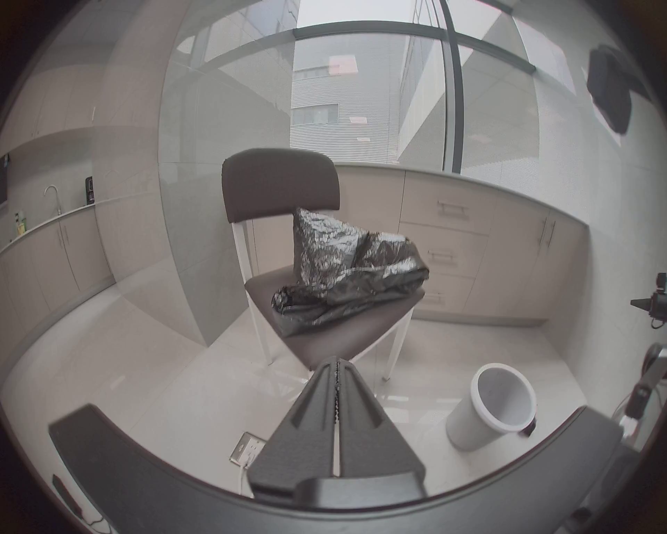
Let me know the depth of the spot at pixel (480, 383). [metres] 0.42
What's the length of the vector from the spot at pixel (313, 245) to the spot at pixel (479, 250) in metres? 0.81
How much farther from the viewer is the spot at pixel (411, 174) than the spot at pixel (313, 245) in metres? 0.25
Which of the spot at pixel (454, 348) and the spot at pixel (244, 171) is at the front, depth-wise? spot at pixel (244, 171)
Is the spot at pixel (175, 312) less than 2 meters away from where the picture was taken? Yep
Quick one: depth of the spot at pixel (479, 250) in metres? 0.71
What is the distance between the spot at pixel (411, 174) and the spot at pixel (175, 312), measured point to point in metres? 1.25
